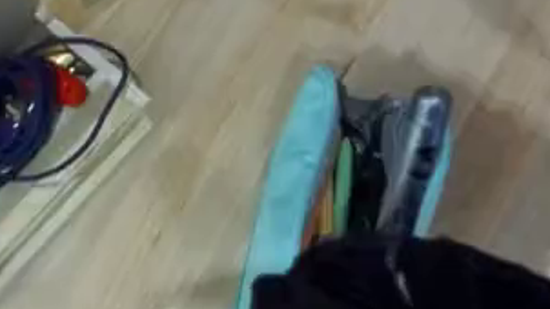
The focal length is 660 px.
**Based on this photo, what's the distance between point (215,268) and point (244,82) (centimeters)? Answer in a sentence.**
The estimated distance from point (244,82) to point (215,268) is 14 cm.

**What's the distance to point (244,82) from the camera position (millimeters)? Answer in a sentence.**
The distance between the lens and point (244,82) is 486 mm.

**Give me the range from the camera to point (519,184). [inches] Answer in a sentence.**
The depth of point (519,184) is 18 in.

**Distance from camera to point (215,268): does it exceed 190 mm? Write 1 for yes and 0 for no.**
1

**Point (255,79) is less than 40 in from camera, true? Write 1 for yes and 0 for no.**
1

